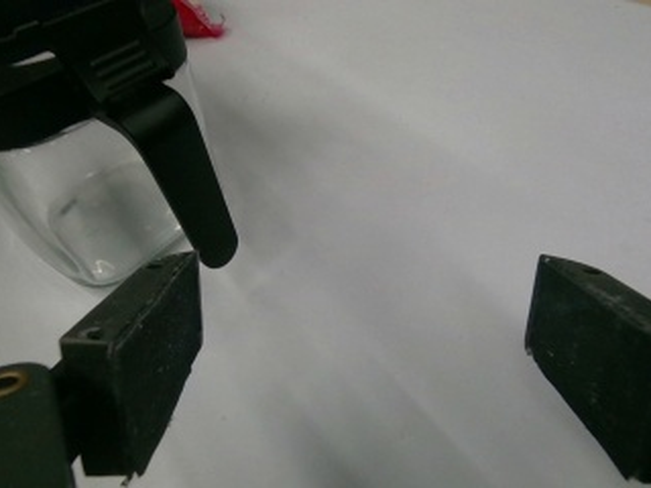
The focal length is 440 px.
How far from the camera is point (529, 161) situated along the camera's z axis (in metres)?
0.206

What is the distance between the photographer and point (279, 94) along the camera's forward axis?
25.3 cm

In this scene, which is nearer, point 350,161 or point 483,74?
point 350,161

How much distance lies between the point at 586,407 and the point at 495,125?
17.5 cm

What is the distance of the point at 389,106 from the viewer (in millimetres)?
240

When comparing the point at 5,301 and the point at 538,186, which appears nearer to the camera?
the point at 5,301

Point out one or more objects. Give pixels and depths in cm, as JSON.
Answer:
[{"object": "container", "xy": [84, 208], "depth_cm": 14.3}, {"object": "hanging black lid clasp", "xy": [184, 173], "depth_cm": 12.4}]

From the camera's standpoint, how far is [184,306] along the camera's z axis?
8.6cm

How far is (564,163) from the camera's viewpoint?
0.204 meters

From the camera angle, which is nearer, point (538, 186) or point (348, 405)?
point (348, 405)

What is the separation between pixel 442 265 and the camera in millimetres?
169

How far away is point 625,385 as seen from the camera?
70 millimetres

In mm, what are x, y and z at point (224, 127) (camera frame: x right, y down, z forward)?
(-54, -62, 234)

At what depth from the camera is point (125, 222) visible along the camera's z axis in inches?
6.37

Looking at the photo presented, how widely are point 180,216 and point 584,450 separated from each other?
13.4 cm

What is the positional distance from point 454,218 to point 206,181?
0.105 meters

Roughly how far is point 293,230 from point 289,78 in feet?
0.406

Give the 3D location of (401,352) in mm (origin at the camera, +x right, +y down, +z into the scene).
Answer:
(25, 36, 147)
